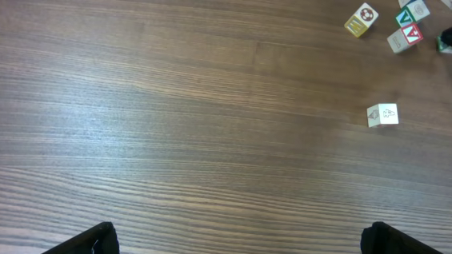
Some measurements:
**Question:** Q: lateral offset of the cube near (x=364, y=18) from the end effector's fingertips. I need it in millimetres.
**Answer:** Right: 178mm.

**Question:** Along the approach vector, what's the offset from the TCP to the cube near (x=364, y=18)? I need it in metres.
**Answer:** 0.358m.

